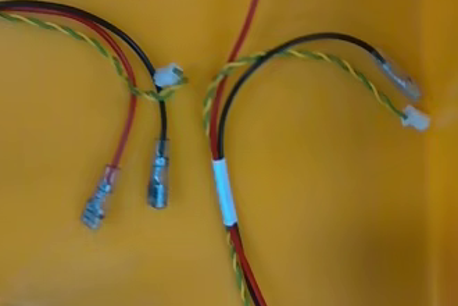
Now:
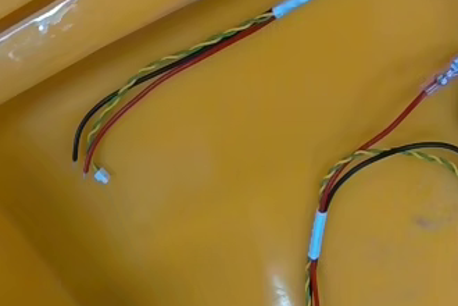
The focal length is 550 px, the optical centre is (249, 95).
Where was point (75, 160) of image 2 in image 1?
out of view
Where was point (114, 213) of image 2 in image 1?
out of view
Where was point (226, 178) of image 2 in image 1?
out of view
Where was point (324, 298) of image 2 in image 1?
out of view
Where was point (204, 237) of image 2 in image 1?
out of view
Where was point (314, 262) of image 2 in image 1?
out of view
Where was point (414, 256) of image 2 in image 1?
out of view
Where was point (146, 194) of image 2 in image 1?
out of view
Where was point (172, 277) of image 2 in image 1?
out of view
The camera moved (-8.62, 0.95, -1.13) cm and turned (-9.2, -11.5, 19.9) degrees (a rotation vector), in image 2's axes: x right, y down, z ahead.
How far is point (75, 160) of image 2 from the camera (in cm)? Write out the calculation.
Match in image 1: out of view, so can't triangulate
Depth ≈ 21.7 cm
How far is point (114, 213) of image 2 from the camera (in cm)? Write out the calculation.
Match in image 1: out of view, so can't triangulate
Depth ≈ 22.8 cm
